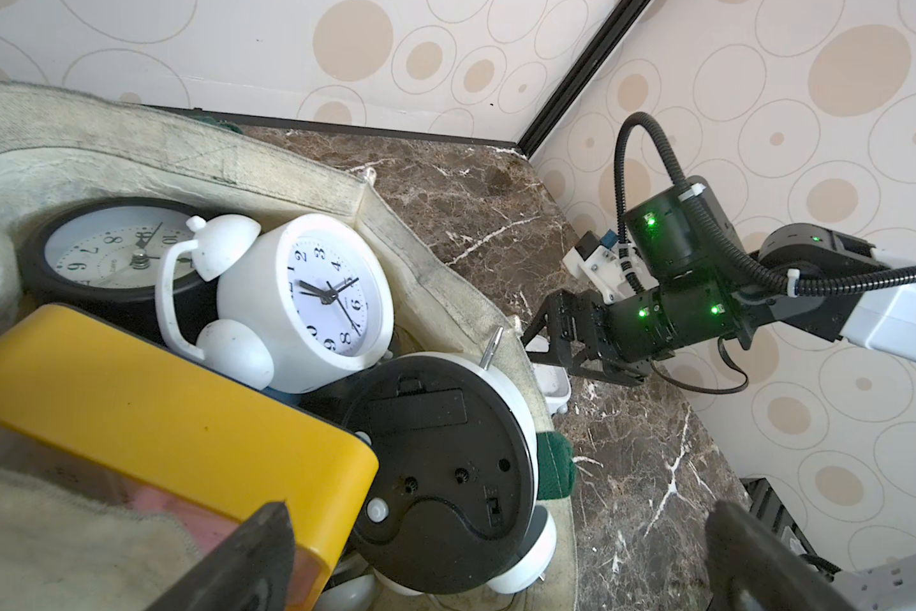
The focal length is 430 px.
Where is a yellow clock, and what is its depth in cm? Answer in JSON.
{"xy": [159, 419], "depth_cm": 15.0}
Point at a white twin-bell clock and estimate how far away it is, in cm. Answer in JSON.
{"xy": [318, 292], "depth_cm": 22.9}
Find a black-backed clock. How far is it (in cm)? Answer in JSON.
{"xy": [443, 464], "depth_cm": 22.3}
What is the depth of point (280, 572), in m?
0.089
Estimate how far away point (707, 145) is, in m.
0.703
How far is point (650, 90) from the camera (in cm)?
74.7
